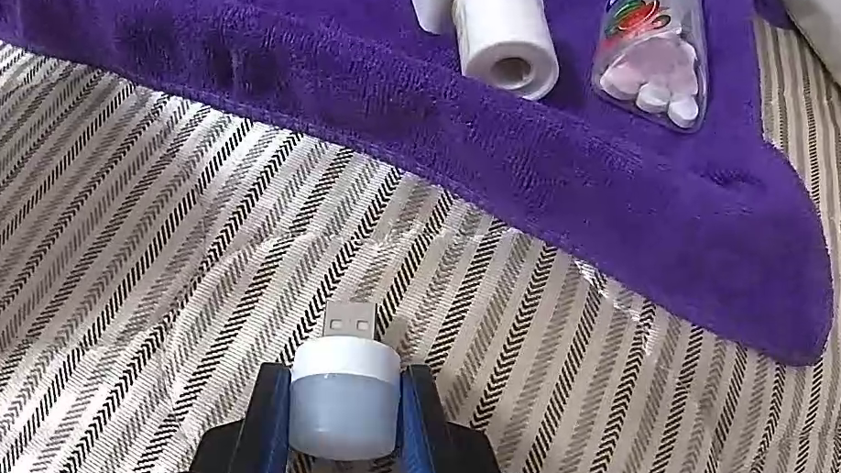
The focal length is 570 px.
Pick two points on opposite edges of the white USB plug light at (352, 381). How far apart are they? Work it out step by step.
Actual size ≈ 2.2 cm
Edge pixels: (291, 379), (400, 384)
Size in pixels = √((400 − 291)² + (384 − 379)²) = 109 px
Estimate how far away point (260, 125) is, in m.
0.167
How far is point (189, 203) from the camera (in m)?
0.154
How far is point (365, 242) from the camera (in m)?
0.147
